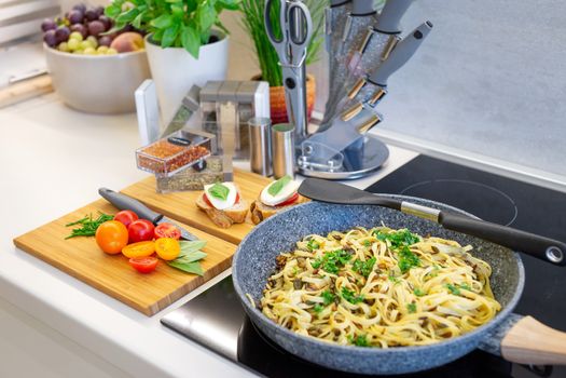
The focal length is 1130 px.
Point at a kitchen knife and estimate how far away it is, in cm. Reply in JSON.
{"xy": [141, 211], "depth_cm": 158.3}
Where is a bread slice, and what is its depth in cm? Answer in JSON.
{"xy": [270, 211], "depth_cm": 155.9}
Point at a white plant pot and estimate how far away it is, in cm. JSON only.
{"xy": [184, 70], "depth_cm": 179.9}
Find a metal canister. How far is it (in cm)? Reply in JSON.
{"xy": [260, 145], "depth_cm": 170.7}
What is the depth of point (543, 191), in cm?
165.2
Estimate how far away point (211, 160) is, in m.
1.707
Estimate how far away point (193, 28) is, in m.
1.752
